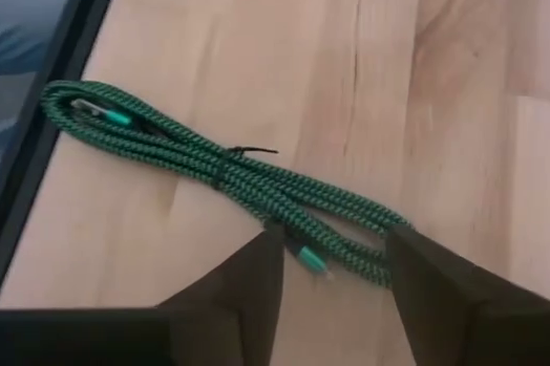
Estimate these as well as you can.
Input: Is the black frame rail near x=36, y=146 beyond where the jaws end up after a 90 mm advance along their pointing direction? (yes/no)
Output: no
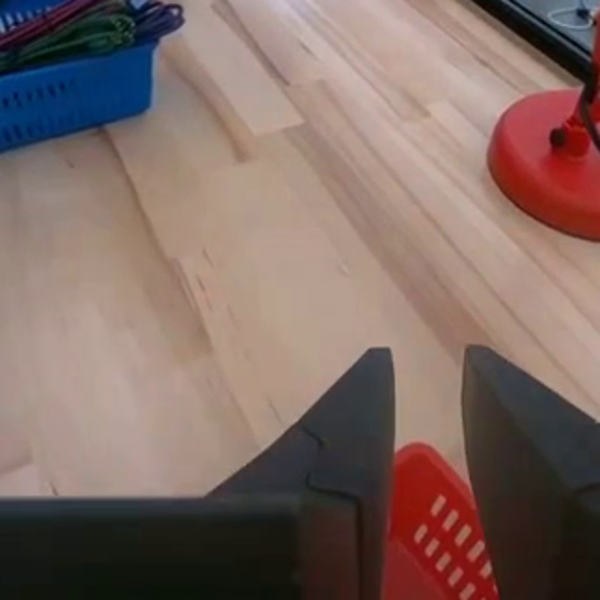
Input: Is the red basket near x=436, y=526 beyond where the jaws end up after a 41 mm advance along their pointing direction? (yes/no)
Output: yes
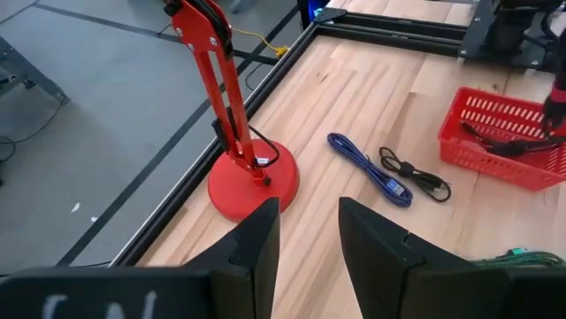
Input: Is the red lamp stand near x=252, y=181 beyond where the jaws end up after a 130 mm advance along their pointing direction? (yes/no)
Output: yes
